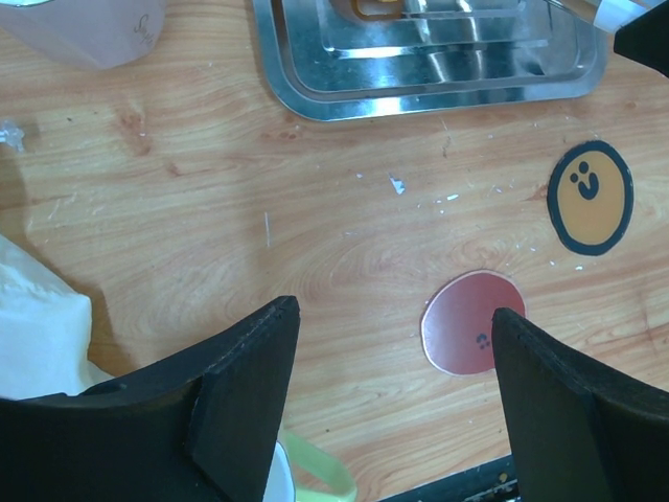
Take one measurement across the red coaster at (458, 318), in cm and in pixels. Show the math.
True size ≈ 8.4 cm
Endpoints: (440, 368), (499, 274)
Size in pixels = √((499 - 440)² + (368 - 274)²) = 111 px
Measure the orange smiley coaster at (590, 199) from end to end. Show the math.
True size ≈ 9.2 cm
Endpoints: (584, 254), (596, 140)
Size in pixels = √((596 - 584)² + (254 - 140)²) = 115 px
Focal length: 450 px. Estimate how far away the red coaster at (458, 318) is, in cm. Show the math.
Distance = focal length × true size / size in pixels = 450 × 8.4 / 111 = 34.1 cm
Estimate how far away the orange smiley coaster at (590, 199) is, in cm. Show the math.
Distance = focal length × true size / size in pixels = 450 × 9.2 / 115 = 36.0 cm
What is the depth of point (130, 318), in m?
0.275
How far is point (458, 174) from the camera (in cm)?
33.0
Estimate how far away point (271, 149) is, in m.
0.291
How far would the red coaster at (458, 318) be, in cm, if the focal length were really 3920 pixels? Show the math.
Distance = focal length × true size / size in pixels = 3920 × 8.4 / 111 = 296.6 cm
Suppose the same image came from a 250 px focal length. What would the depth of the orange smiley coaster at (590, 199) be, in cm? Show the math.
Distance = focal length × true size / size in pixels = 250 × 9.2 / 115 = 20.0 cm
